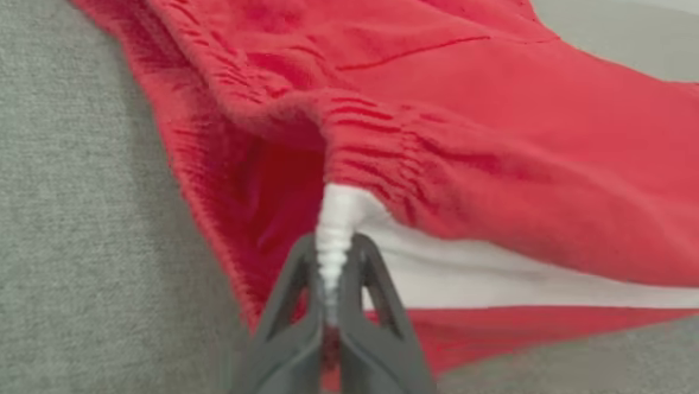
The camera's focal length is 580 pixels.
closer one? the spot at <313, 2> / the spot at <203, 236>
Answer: spot at <203, 236>
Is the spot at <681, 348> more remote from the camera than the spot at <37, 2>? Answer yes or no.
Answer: yes
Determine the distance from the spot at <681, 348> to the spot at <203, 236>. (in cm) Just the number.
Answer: 16.3
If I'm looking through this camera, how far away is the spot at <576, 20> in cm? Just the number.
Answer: 34.5
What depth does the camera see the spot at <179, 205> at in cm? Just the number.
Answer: 14.5
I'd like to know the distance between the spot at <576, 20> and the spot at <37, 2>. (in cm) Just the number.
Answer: 29.1
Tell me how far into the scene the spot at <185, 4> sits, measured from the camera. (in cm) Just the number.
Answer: 15.6
